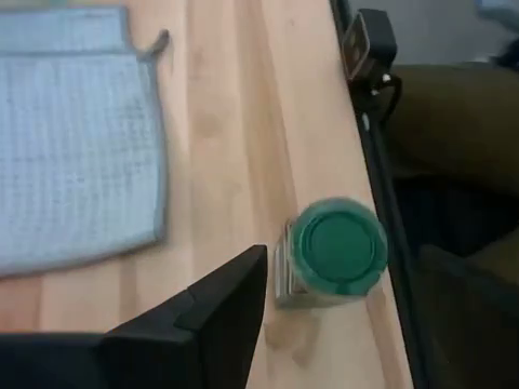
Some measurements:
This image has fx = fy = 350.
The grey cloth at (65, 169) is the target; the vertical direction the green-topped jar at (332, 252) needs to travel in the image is up.
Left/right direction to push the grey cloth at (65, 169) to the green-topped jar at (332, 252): right.
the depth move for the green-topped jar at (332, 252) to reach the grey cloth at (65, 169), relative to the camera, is farther
